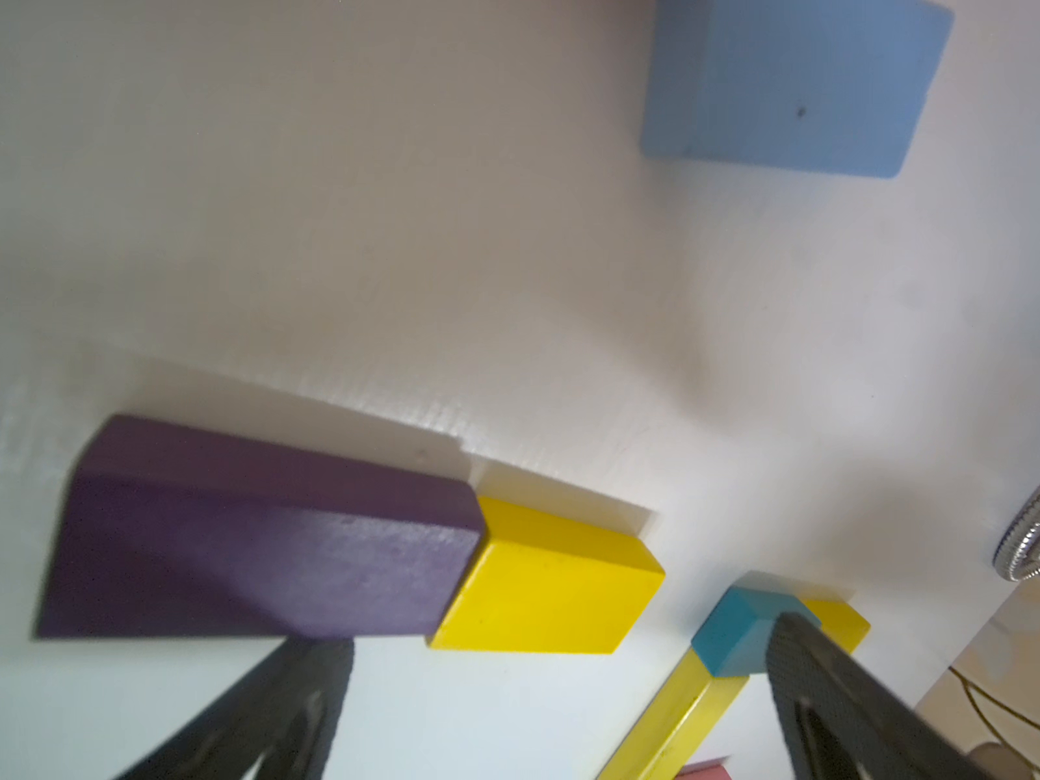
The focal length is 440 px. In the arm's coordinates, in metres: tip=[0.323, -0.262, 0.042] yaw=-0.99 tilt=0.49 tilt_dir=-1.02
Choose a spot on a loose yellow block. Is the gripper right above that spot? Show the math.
Loose yellow block: at (545, 588)
Going straight down, the gripper lands at: (541, 598)
Error right in the picture ≈ 0.001 m
Error up in the picture ≈ 0.003 m
Picture right, in the arm's axes = (cos(yaw), sin(yaw)) = (cos(-0.99), sin(-0.99)) = (0.549, -0.836)
Picture up, in the arm's axes = (-sin(yaw), cos(yaw)) = (0.836, 0.549)
Move = error right · picture right + error up · picture up = 0.001 · (0.549, -0.836) + 0.003 · (0.836, 0.549) = (0.003, 0.001) m
Goal = tip + move = (0.323, -0.262) + (0.003, 0.001) = (0.326, -0.261) m
Length of the move = √(0.003² + 0.001²) = 0.003 m
Lined up (within 0.02 m)? 0.003 < 0.02, so yes
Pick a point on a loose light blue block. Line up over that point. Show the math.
Loose light blue block: at (787, 86)
Going straight down, the gripper lands at: (541, 598)
Error right in the picture ≈ 0.048 m
Error up in the picture ≈ 0.097 m
Picture right, in the arm's axes = (cos(yaw), sin(yaw)) = (cos(-0.99), sin(-0.99)) = (0.549, -0.836)
Picture up, in the arm's axes = (-sin(yaw), cos(yaw)) = (0.836, 0.549)
Move = error right · picture right + error up · picture up = 0.048 · (0.549, -0.836) + 0.097 · (0.836, 0.549) = (0.107, 0.013) m
Goal = tip + move = (0.323, -0.262) + (0.107, 0.013) = (0.430, -0.249) m
Length of the move = √(0.107² + 0.013²) = 0.108 m
Lined up before the move (within 0.02 m)? 0.108 ≥ 0.02, so no
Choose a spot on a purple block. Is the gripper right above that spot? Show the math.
Purple block: at (261, 546)
Going straight down, the gripper lands at: (541, 598)
Error right in the picture ≈ -0.047 m
Error up in the picture ≈ 0.036 m
Picture right, in the arm's axes = (cos(yaw), sin(yaw)) = (cos(-0.99), sin(-0.99)) = (0.549, -0.836)
Picture up, in the arm's axes = (-sin(yaw), cos(yaw)) = (0.836, 0.549)
Move = error right · picture right + error up · picture up = -0.047 · (0.549, -0.836) + 0.036 · (0.836, 0.549) = (0.004, 0.059) m
Goal = tip + move = (0.323, -0.262) + (0.004, 0.059) = (0.327, -0.203) m
Length of the move = √(0.004² + 0.059²) = 0.059 m
Lined up (within 0.02 m)? 0.059 ≥ 0.02, so no
